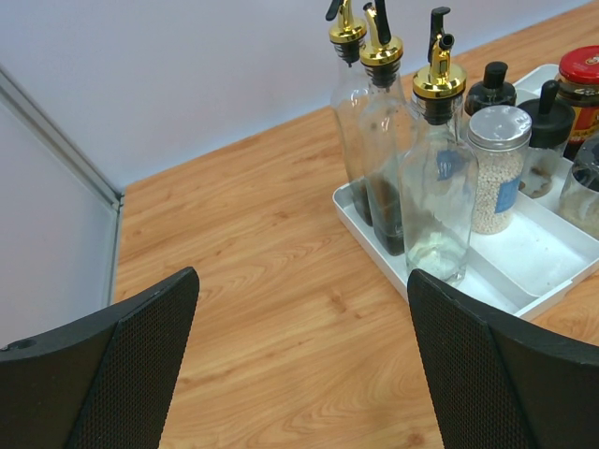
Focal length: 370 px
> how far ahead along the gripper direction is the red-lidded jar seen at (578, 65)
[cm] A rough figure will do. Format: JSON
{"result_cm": 32}
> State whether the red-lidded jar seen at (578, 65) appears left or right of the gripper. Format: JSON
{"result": "right"}
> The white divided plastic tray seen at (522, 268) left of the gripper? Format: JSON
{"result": false}
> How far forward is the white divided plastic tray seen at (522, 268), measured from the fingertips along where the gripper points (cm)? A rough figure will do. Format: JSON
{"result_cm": 15}
